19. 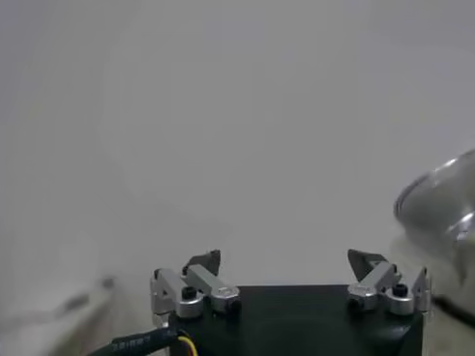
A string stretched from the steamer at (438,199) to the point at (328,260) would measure 0.31 meters.
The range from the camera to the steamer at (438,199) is 0.33 meters.
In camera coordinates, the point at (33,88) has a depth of 0.62 meters.
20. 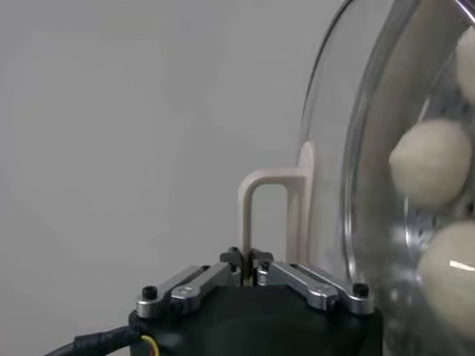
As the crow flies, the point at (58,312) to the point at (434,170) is 0.65 meters.
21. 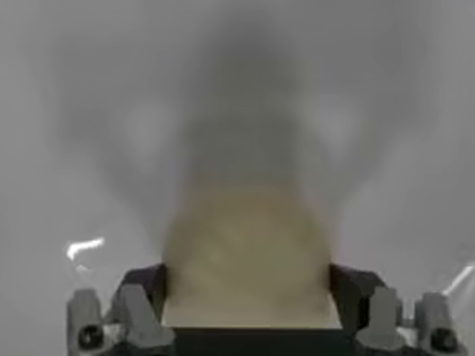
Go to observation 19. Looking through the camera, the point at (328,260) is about 0.60 meters away.
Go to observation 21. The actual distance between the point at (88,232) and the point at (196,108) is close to 0.08 meters.
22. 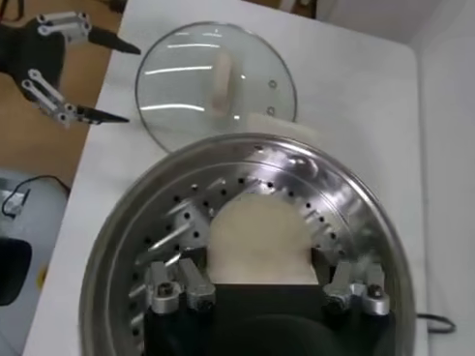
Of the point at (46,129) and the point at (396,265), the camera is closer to the point at (396,265).
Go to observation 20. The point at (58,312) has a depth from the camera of 0.58 meters.
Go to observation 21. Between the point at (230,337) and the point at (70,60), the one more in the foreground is the point at (230,337).
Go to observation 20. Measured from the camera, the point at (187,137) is 0.54 meters away.
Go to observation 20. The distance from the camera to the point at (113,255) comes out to 0.57 meters.
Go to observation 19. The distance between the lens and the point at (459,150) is 0.55 meters.
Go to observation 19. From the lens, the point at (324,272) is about 0.60 meters away.
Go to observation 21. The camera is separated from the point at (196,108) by 0.25 meters.
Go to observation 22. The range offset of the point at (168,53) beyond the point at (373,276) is 0.39 meters.
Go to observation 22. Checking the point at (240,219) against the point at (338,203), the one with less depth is the point at (240,219).
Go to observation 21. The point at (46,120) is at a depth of 0.24 meters.
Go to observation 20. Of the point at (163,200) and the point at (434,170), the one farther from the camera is the point at (163,200).
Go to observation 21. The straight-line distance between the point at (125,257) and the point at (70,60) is 0.10 meters.
